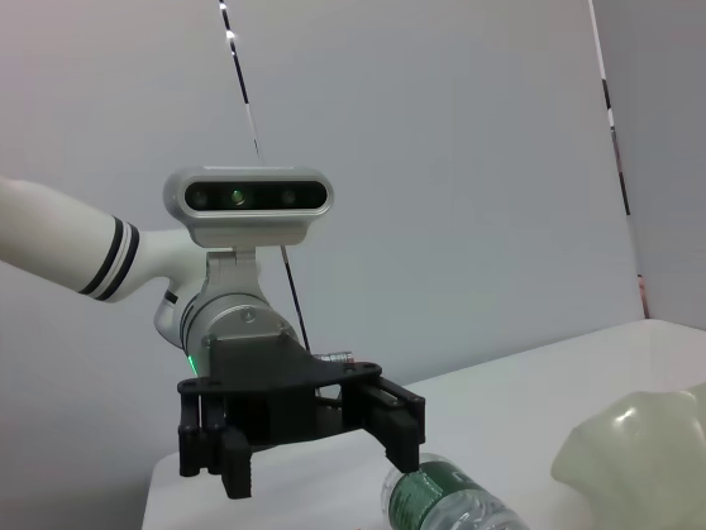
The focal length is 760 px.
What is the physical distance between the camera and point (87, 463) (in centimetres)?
83.0

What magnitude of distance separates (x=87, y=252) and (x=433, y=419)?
39.3 centimetres

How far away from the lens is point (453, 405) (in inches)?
30.41

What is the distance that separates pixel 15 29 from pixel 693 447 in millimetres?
721

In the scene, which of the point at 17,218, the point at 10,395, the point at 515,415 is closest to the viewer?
the point at 17,218

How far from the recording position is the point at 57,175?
0.802 metres

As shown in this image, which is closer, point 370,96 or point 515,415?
point 515,415

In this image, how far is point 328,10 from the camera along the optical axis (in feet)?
2.720

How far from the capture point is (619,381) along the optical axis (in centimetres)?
73.6

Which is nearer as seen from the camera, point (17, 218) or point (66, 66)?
point (17, 218)

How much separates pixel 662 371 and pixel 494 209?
258mm

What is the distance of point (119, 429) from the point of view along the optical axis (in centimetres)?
83.1

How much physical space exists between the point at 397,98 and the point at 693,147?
30.8cm

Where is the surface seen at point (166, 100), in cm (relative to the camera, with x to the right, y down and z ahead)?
(-19.6, -17.3, 81.1)

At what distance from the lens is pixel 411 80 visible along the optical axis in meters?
0.851

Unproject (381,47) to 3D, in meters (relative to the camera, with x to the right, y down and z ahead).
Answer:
(0.031, -0.238, 0.842)

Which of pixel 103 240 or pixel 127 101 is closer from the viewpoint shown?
pixel 103 240

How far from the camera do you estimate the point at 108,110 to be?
0.803m

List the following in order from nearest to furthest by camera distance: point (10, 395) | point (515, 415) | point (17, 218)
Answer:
point (17, 218)
point (515, 415)
point (10, 395)

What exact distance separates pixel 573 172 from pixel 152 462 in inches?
22.66

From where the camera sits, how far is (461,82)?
86.0 cm

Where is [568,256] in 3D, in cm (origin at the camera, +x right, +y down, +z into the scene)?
(25.3, -1.0, 90.0)

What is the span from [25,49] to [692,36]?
25.69 inches
